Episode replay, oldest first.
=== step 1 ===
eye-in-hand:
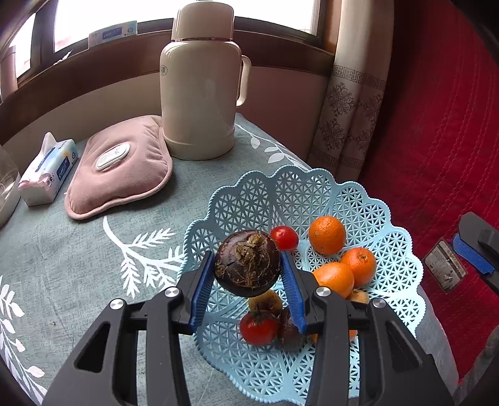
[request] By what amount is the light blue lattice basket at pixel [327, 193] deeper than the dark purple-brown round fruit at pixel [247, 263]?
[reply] 10 centimetres
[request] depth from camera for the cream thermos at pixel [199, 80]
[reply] 21 centimetres
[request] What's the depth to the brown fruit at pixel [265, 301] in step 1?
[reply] 13 centimetres
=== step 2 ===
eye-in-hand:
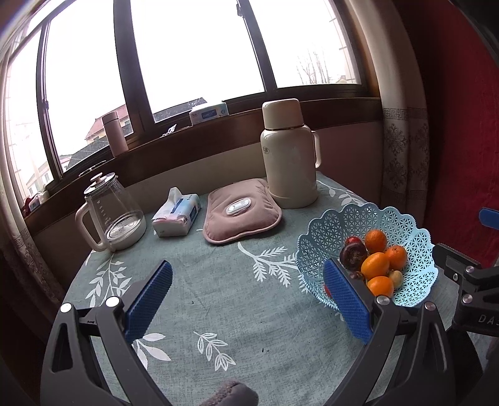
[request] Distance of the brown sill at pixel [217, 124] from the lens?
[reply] 58 centimetres
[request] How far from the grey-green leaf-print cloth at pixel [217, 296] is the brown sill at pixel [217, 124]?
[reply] 51 centimetres
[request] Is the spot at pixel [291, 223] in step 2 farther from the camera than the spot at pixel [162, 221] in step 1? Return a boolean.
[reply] true
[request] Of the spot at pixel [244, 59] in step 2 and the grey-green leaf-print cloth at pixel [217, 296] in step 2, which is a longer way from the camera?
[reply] the spot at pixel [244, 59] in step 2
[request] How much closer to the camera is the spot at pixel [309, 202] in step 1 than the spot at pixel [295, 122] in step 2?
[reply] 16 centimetres
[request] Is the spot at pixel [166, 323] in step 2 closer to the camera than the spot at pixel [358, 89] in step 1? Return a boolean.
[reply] true
